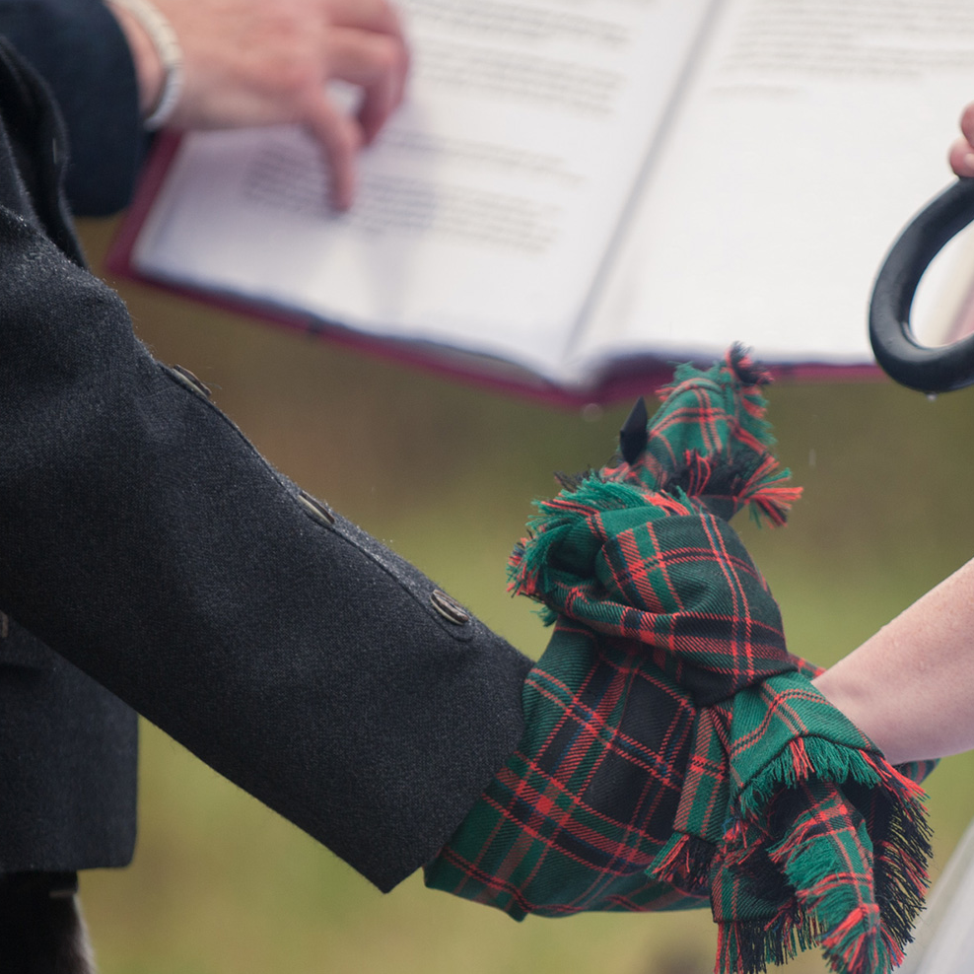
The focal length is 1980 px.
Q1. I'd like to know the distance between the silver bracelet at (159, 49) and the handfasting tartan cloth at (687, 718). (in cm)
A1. About 50.4cm, straight-line.

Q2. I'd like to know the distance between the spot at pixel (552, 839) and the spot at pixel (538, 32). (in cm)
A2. About 52.9cm, straight-line.

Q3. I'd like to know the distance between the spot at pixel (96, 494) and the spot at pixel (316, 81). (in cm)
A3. About 44.8cm, straight-line.

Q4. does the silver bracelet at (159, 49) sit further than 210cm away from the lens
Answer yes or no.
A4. no

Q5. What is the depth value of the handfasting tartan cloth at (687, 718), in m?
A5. The depth is 0.658m.

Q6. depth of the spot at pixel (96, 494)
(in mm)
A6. 600mm or so.

